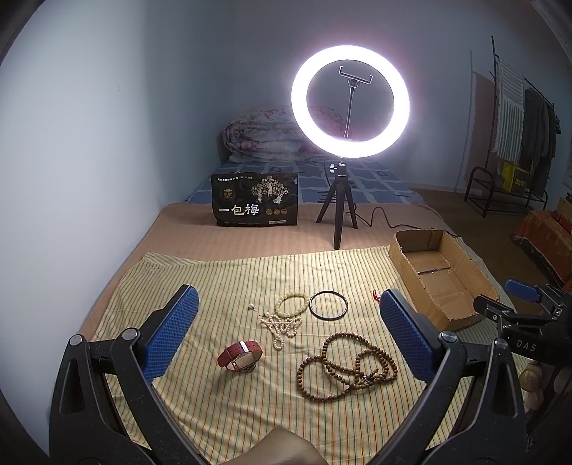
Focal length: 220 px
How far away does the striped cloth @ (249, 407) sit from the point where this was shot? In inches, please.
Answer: ~8.5 in.
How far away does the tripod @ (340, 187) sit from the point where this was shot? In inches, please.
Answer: ~20.2 in.
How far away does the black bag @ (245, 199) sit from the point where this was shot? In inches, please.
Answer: ~22.9 in.
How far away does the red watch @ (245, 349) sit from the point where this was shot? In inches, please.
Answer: ~10.0 in.
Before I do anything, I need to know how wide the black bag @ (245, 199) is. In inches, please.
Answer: ~5.7 in.
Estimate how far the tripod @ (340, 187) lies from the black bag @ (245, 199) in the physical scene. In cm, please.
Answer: ~25.0 cm.
